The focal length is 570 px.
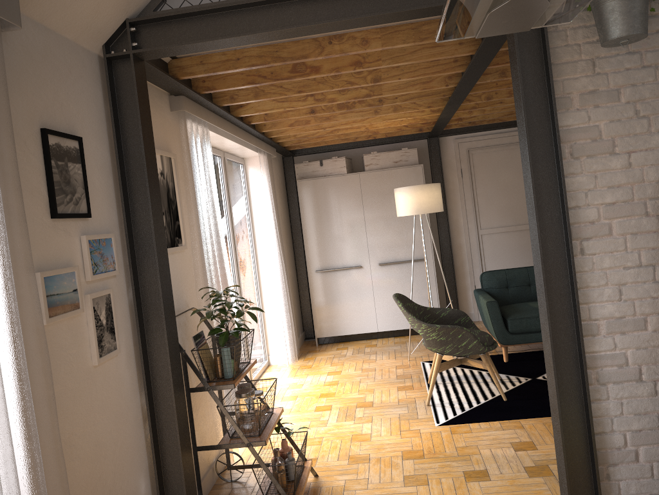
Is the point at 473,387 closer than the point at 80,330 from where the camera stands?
No

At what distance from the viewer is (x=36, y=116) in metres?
2.09

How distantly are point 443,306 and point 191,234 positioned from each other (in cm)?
446

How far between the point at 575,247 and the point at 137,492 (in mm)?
2203

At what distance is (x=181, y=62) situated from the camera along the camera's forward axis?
10.4ft

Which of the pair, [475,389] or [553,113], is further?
[475,389]

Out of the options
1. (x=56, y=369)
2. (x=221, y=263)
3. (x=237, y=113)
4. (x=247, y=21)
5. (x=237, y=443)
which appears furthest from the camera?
(x=237, y=113)

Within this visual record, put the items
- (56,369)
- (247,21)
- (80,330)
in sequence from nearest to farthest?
(56,369) < (80,330) < (247,21)

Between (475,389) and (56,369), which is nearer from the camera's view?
(56,369)

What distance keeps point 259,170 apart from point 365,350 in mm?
2300

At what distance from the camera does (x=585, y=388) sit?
7.96ft

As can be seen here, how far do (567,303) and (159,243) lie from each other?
1843mm

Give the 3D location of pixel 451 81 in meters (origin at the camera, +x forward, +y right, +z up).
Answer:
(4.29, 0.92, 1.06)

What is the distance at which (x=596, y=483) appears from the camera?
2440mm

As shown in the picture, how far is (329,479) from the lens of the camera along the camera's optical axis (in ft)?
10.9

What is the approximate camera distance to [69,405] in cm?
208

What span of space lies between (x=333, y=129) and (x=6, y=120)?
4.38m

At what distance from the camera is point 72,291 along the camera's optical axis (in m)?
2.16

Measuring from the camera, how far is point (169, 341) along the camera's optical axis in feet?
8.59

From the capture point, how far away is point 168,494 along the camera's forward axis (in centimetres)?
267

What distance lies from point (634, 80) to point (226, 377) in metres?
2.40

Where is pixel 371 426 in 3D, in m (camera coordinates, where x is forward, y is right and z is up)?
(4.05, 0.30, -1.44)

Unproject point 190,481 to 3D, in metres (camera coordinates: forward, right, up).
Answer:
(2.67, -0.65, -1.21)
